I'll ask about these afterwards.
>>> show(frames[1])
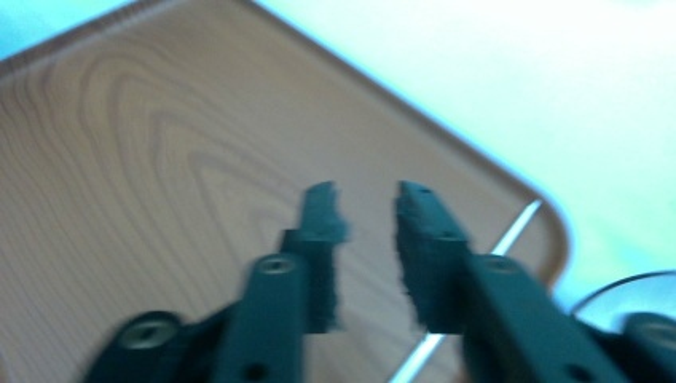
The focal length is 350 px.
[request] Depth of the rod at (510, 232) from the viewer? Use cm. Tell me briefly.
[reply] Maybe 18.7 cm.
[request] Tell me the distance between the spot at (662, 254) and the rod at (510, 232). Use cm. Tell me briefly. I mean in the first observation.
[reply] About 8.2 cm apart.
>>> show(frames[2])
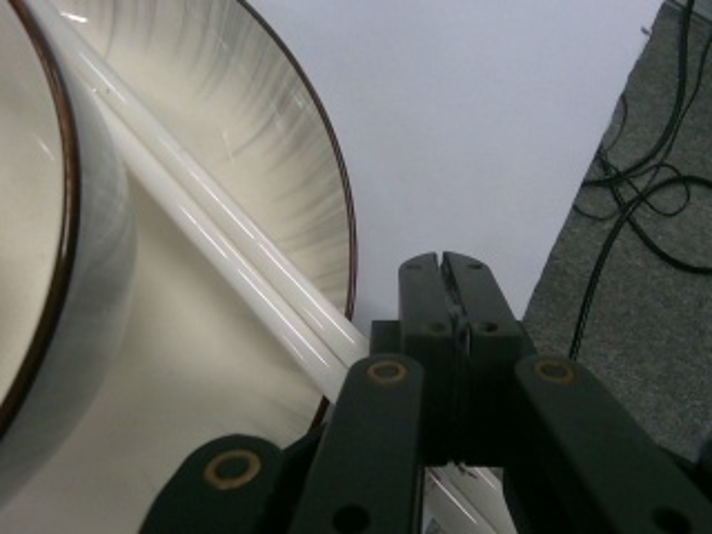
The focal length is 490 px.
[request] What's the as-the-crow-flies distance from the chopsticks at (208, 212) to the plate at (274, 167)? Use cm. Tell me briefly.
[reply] 3.6 cm or so.
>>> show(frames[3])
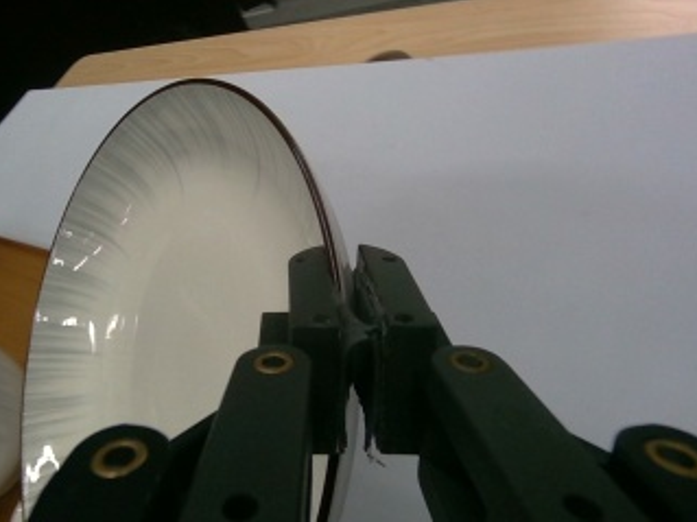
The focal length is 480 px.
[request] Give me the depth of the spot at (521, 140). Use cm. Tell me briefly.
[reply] Around 29.3 cm.
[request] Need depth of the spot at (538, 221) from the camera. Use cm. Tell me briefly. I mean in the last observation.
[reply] Close to 26.0 cm.
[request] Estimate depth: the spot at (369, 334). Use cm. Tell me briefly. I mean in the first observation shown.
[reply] 16.6 cm, roughly.
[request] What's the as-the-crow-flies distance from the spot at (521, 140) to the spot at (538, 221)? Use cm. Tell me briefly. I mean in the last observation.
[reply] ~6.1 cm
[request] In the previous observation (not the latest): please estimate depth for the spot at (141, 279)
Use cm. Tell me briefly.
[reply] About 13.2 cm from the camera.
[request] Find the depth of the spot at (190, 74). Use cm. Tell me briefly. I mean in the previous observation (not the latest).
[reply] Estimated at 13.8 cm.
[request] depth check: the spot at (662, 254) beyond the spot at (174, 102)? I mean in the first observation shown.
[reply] No.
